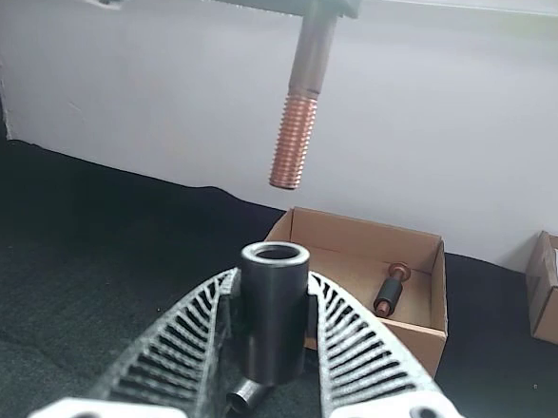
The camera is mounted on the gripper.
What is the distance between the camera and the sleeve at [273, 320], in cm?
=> About 11.5 centimeters.
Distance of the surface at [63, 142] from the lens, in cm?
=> About 61.5 centimeters.
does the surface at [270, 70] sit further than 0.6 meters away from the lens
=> No.
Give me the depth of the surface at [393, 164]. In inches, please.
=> About 18.1 inches.
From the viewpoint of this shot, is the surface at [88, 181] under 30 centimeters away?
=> No.
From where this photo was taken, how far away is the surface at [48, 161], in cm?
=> About 63.5 centimeters.
